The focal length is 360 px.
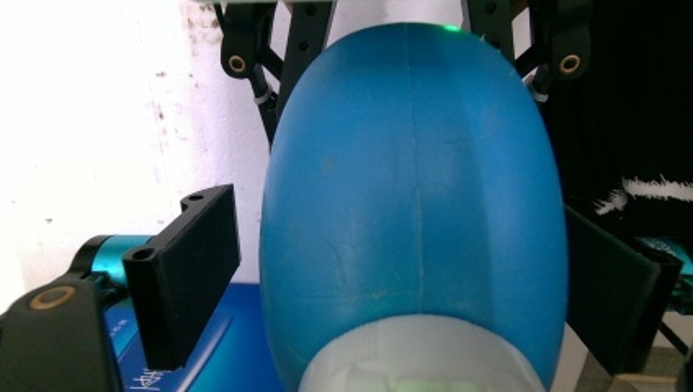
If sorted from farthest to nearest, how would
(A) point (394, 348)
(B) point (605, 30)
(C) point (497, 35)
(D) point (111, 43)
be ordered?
(B) point (605, 30), (D) point (111, 43), (C) point (497, 35), (A) point (394, 348)

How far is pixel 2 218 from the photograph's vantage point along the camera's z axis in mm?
311

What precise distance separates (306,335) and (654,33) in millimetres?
359

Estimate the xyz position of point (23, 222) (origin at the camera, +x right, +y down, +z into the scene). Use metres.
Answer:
(-0.286, 0.024, 0.312)

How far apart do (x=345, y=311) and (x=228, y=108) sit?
0.846ft

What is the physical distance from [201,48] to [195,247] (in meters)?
0.238

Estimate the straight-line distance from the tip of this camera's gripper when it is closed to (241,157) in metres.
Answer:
0.205

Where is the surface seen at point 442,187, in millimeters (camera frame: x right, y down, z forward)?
(15, -1, 54)

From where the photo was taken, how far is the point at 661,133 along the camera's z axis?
292 millimetres

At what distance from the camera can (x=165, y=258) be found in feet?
0.209

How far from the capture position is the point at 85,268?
70 mm

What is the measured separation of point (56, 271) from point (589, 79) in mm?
514

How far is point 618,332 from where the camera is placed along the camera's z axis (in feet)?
0.224

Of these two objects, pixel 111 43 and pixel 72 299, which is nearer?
pixel 72 299

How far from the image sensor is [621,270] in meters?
0.068

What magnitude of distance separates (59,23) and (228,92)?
0.426 feet

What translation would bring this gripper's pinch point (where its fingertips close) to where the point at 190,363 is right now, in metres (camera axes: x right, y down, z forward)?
(-0.114, 0.104, 0.121)

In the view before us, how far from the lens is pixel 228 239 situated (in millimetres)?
94

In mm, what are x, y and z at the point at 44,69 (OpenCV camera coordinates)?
(-232, -97, 270)

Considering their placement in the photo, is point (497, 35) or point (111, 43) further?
point (111, 43)

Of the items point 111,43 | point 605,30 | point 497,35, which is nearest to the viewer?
point 497,35

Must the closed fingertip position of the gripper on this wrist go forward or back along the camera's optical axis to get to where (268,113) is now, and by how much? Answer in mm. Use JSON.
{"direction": "forward", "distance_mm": 25}

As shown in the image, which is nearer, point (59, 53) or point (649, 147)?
point (59, 53)

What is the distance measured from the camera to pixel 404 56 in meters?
0.063

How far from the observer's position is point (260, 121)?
28.1 centimetres

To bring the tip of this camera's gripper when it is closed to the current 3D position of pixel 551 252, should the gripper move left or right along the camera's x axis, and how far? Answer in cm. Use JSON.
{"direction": "right", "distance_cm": 2.3}
